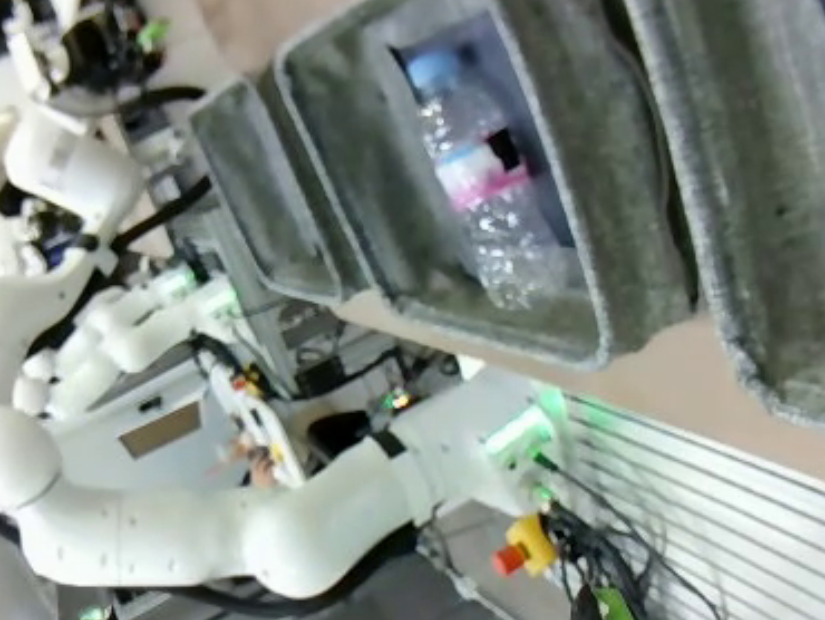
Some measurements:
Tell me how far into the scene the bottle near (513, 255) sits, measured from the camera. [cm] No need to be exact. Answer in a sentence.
The bottle near (513, 255) lies at roughly 48 cm from the camera.
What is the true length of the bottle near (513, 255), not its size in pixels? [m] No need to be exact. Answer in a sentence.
Taking its longest dimension, the bottle near (513, 255) measures about 0.17 m.
